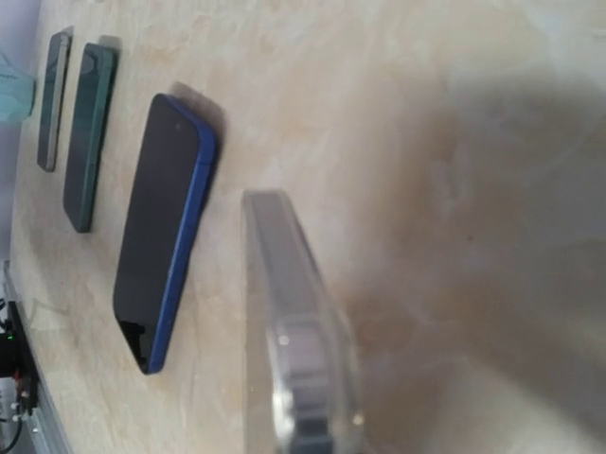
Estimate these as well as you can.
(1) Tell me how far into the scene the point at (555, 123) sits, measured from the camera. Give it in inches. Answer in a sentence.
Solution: I'd estimate 4.1 in.
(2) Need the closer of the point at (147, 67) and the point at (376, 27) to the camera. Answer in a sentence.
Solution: The point at (376, 27) is nearer.
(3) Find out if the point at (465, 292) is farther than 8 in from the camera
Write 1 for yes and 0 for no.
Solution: 0
